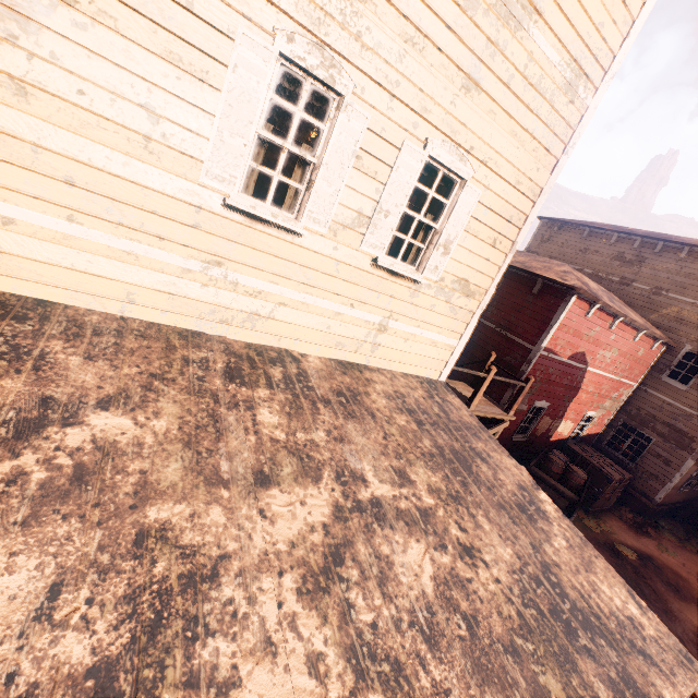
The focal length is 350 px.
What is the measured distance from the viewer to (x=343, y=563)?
2.54 m

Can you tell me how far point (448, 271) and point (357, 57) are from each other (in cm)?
295

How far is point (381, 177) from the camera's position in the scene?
431 centimetres

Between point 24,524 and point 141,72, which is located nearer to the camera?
point 24,524

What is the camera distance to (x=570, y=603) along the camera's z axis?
3227 millimetres

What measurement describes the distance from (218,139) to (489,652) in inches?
192

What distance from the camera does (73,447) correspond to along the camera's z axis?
2.36m

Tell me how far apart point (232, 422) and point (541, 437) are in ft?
46.0

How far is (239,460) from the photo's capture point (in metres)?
2.89

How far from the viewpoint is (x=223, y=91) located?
10.7ft

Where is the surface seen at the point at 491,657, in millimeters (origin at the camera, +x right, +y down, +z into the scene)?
(1002, 2169, 2457)

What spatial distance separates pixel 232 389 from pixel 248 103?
9.25ft

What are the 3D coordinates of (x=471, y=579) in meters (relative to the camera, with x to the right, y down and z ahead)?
(1.03, 1.94, 2.94)

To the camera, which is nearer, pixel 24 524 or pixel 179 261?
pixel 24 524

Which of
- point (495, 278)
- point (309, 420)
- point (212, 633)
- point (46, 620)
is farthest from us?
point (495, 278)

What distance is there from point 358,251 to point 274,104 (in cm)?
834

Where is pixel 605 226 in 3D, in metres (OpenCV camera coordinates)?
(13.59, -6.49, 18.47)

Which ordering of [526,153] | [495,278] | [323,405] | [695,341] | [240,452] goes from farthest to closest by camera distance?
[695,341]
[495,278]
[526,153]
[323,405]
[240,452]

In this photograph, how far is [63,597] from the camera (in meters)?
1.72

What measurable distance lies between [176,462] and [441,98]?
15.7 ft

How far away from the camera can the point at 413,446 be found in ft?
13.9

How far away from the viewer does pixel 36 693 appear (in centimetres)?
144
